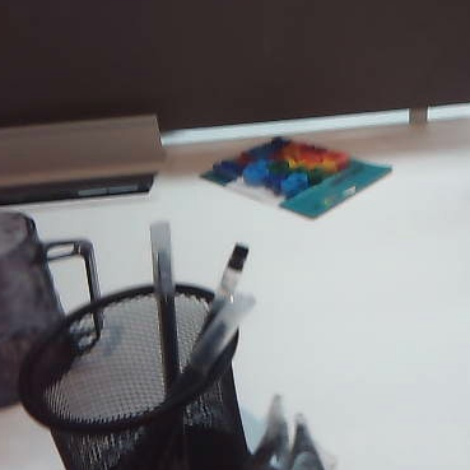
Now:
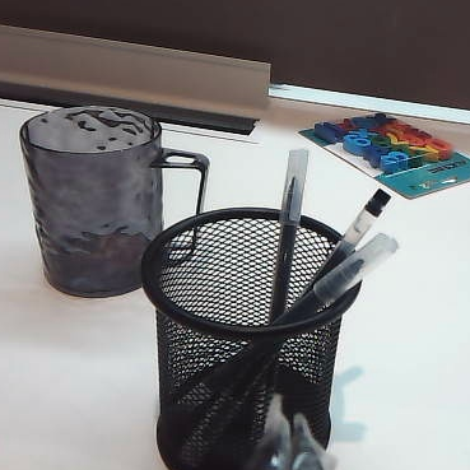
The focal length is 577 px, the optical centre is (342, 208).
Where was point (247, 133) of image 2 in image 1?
[146, 191]
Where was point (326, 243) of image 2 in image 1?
[205, 303]
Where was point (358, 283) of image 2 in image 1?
[232, 339]
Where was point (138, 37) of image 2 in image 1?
[17, 120]
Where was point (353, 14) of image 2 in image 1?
[224, 50]
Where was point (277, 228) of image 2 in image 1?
[155, 301]
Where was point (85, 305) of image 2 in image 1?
[2, 417]
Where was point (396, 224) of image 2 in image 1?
[303, 248]
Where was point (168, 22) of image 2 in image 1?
[43, 98]
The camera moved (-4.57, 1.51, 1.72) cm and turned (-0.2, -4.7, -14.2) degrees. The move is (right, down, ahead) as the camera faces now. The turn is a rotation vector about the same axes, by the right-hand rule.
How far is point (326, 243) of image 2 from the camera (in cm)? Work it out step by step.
In image 1: (205, 303)
Lens distortion: small
Corrected for the turn = (205, 303) rotated by (0.2, 4.7, 14.2) degrees = (235, 269)
Parallax in x = 235 - 326 = -91 px
Pixels from centre = 235 - 342 = -107 px
Depth = (focal length · move right - pixels from centre · move ahead) / parallax = (577 · (-4.57) - (-107) · 1.72) / (-91) = (-2636.89 - (-184.04)) / (-91) = -2452.85 / (-91) = 27.0 cm
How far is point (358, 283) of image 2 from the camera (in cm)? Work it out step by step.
In image 1: (232, 339)
Lens distortion: small
Corrected for the turn = (232, 339) rotated by (0.2, 4.7, 14.2) degrees = (252, 310)
Parallax in x = 252 - 358 = -106 px
Pixels from centre = 252 - 342 = -90 px
Depth = (focal length · move right - pixels from centre · move ahead) / parallax = (577 · (-4.57) - (-90) · 1.72) / (-106) = (-2636.89 - (-154.8)) / (-106) = -2482.09 / (-106) = 23.4 cm
